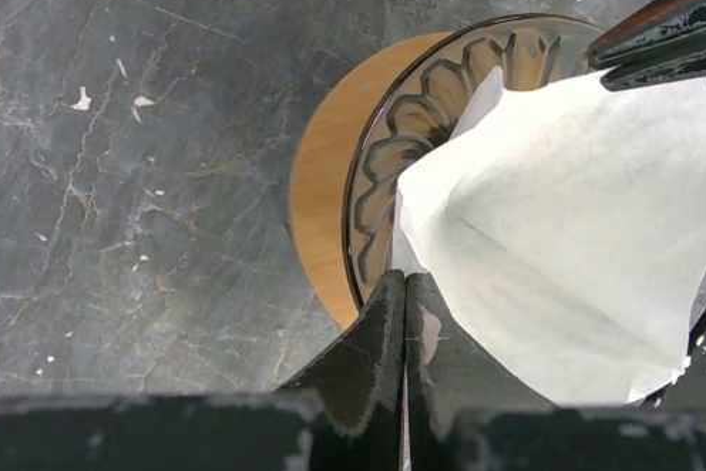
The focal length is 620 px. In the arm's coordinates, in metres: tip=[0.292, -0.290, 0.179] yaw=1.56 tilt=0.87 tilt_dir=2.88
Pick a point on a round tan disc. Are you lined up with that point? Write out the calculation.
Round tan disc: at (343, 113)
Going straight down, the gripper lands at: (314, 231)
Offset right in the picture ≈ -0.005 m, after correcting for the viewing angle (in raw pixels, the point is right of the landing spot)
Offset up in the picture ≈ 0.048 m
Picture right, in the arm's axes = (cos(yaw), sin(yaw)) = (cos(1.56), sin(1.56)) = (0.011, 1.000)
Picture up, in the arm's axes = (-sin(yaw), cos(yaw)) = (-1.000, 0.011)
Move = offset right * picture right + offset up * picture up = -0.005 * (0.011, 1.000) + 0.048 * (-1.000, 0.011) = (-0.048, -0.004) m
New position = tip + move = (0.292, -0.290) + (-0.048, -0.004) = (0.244, -0.294) m
Length of the move = sqrt((-0.048)^2 + (-0.004)^2) = 0.048 m
Lined up (within 0.02 m)? 0.048 >= 0.02, so no
